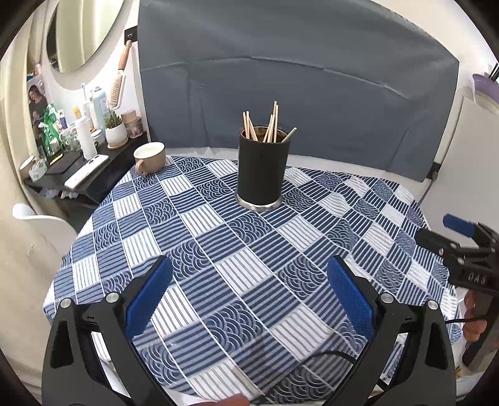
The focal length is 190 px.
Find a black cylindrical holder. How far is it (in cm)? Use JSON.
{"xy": [262, 161], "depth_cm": 36.1}
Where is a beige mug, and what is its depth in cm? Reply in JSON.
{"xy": [149, 155], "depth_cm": 48.0}
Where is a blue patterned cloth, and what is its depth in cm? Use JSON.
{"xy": [250, 303], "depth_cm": 28.0}
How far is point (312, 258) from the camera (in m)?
0.349
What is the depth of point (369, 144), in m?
0.555
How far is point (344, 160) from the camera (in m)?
0.615
